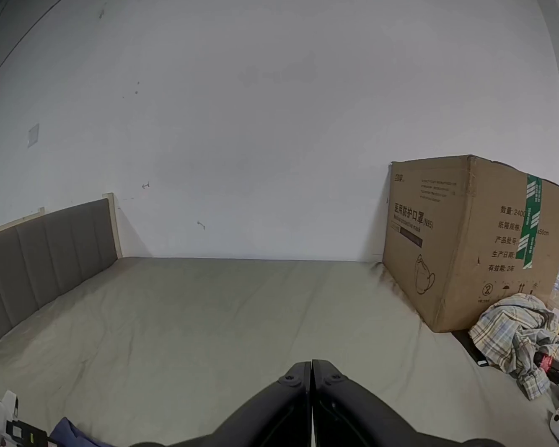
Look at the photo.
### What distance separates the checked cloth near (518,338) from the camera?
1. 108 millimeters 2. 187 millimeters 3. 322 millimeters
3.

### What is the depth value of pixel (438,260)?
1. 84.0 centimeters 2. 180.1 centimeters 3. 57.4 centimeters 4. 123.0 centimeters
3.

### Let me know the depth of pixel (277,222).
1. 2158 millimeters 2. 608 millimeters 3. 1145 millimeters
3.

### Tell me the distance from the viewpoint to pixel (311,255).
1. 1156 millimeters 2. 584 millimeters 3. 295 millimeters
1.

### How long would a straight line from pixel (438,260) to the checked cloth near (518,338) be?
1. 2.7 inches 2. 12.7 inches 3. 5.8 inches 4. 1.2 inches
2.

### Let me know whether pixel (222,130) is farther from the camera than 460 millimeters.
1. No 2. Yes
2.

